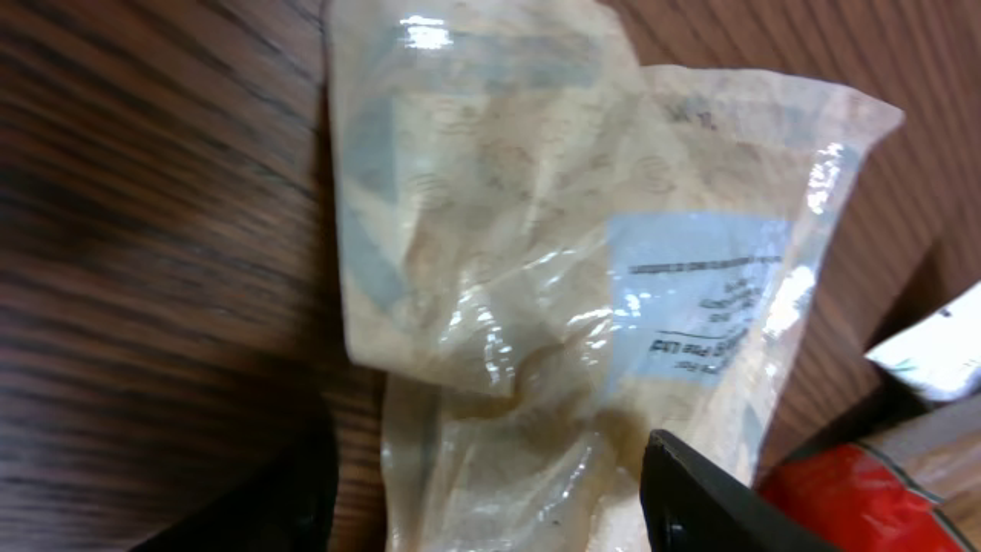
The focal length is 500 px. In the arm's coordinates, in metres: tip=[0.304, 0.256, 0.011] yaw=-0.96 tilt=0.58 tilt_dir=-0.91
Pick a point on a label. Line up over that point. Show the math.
Label: at (696, 261)
Going straight down, the gripper lands at: (461, 430)
Gap right in the image ≈ 0.061 m
Gap up in the image ≈ 0.026 m
Image right, in the arm's axes = (cos(yaw), sin(yaw)) = (cos(-0.96), sin(-0.96)) = (0.574, -0.819)
Image up, in the arm's axes = (-sin(yaw), cos(yaw)) = (0.819, 0.574)
Move = gap right * image right + gap up * image up = 0.061 * (0.574, -0.819) + 0.026 * (0.819, 0.574) = (0.056, -0.035) m
New position = tip + move = (0.304, 0.256) + (0.056, -0.035) = (0.360, 0.221) m
Distance to move = sqrt(0.056^2 + (-0.035)^2) = 0.066 m
Already lined up (within 0.02 m)? 0.066 >= 0.02, so no
